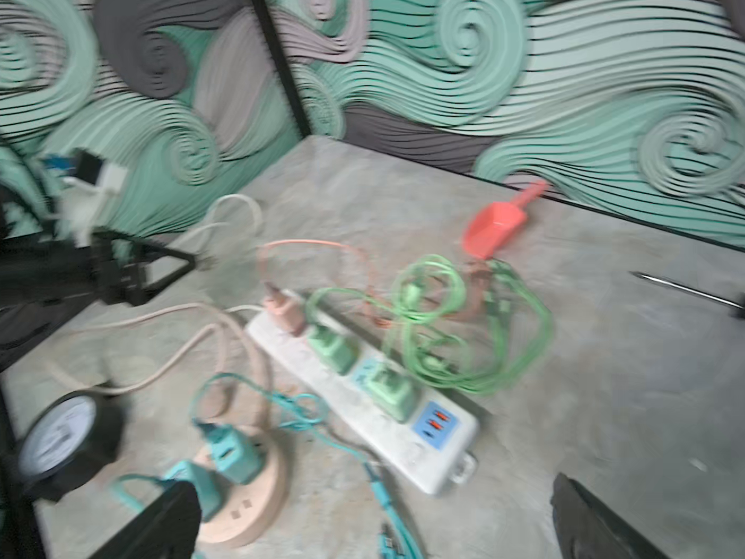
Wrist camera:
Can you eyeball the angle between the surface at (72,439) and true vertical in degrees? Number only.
87
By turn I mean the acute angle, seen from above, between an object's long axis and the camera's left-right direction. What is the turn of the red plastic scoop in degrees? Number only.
32
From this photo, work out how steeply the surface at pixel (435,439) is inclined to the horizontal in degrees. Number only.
0
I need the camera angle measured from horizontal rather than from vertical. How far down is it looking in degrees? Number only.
45
